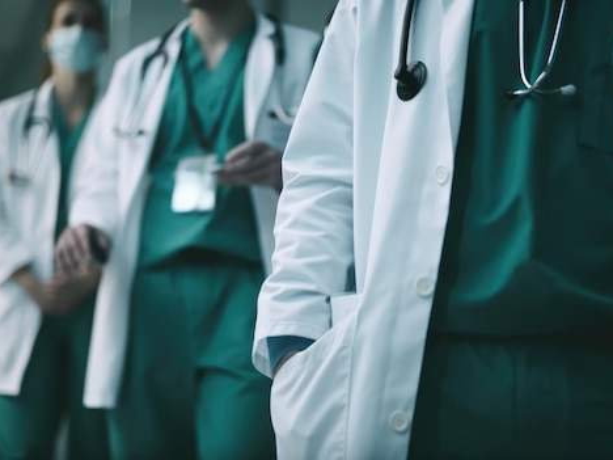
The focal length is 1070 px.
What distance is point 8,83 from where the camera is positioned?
2.83 meters

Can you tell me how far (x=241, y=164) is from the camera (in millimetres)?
2121

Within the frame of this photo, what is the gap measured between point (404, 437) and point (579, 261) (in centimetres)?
24

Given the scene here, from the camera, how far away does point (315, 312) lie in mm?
1124

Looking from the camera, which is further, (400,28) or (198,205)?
(198,205)

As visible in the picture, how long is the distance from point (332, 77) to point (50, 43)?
1.74 meters

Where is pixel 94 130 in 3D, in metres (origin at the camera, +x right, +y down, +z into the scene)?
(-0.52, -0.24, 2.60)

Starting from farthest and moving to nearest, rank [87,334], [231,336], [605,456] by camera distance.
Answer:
[87,334]
[231,336]
[605,456]

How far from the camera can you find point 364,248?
44.6 inches

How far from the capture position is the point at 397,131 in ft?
3.70

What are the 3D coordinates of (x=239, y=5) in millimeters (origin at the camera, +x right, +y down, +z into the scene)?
(-151, -500, 2380)

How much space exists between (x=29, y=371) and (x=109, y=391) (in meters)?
0.45

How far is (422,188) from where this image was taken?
1.10 m

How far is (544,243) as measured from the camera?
41.4 inches

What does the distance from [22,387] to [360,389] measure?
174 centimetres

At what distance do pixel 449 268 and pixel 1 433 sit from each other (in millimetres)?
1871

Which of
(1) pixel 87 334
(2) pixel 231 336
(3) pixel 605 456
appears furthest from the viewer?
(1) pixel 87 334

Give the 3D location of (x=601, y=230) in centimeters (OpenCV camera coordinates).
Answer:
(29, 0, 107)

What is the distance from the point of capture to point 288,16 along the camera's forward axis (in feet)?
8.20

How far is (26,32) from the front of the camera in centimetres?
284

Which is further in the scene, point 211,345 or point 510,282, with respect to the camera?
point 211,345

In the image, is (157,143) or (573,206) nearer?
(573,206)

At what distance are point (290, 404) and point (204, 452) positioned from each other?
0.96 metres
